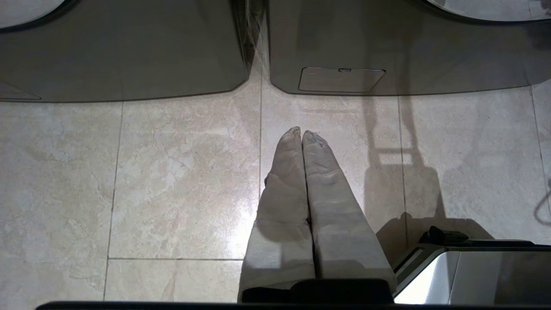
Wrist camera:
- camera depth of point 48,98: 63.5 cm
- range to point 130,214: 64.0 cm
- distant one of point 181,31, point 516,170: Point 516,170
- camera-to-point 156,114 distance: 67.5 cm
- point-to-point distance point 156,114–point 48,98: 23.1 cm
